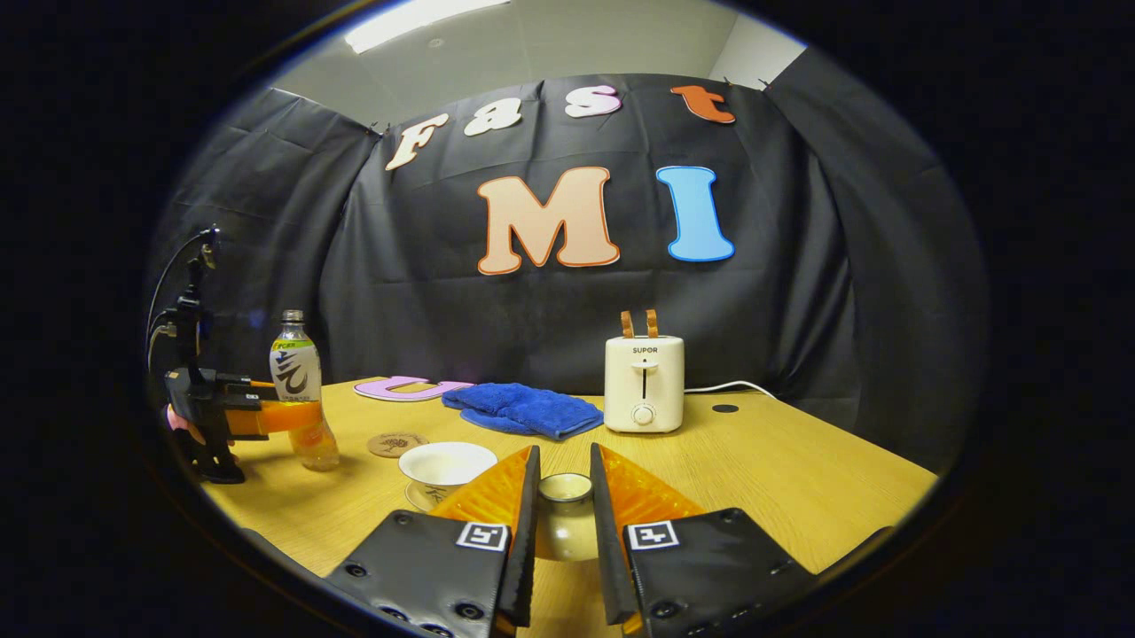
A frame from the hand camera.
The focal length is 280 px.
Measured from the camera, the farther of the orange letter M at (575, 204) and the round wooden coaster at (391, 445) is the orange letter M.
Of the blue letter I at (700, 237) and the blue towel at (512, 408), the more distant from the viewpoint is the blue letter I.
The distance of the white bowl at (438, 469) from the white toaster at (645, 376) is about 320 mm.
